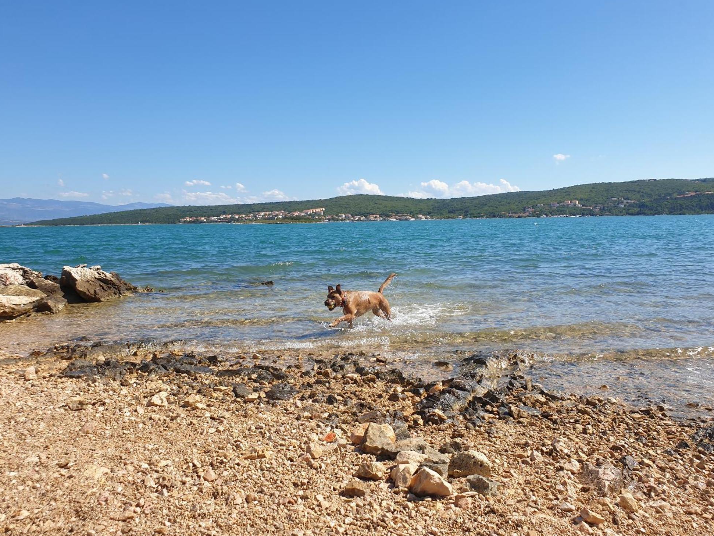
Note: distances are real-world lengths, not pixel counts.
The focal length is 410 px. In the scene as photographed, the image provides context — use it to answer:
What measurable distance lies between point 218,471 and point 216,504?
54 centimetres

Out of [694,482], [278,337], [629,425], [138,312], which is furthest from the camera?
[138,312]

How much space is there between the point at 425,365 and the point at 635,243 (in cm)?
4497

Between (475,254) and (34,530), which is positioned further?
(475,254)

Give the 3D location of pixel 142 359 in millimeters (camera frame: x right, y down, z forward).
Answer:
(-4771, 2036, 9246)

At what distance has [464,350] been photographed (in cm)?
968

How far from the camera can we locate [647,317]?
12070mm

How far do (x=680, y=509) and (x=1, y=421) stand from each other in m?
7.97

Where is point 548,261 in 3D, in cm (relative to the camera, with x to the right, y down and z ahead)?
(1308, -44, 2821)

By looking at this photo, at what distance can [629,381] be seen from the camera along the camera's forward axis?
24.7 feet

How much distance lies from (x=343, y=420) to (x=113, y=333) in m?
8.95

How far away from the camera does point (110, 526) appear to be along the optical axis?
11.4 feet

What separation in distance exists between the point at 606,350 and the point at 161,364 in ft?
31.5

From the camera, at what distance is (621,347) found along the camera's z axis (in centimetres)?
949

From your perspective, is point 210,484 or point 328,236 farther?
point 328,236

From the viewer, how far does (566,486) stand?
4.21 meters

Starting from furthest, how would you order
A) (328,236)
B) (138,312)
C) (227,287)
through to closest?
(328,236) > (227,287) > (138,312)

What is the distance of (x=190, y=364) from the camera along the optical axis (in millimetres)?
8548

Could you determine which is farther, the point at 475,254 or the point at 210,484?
the point at 475,254

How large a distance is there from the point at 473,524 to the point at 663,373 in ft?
21.4

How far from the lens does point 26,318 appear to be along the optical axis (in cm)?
1396

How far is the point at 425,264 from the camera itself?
92.3 ft

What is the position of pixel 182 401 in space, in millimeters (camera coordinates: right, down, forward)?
(-2653, 2034, 6291)
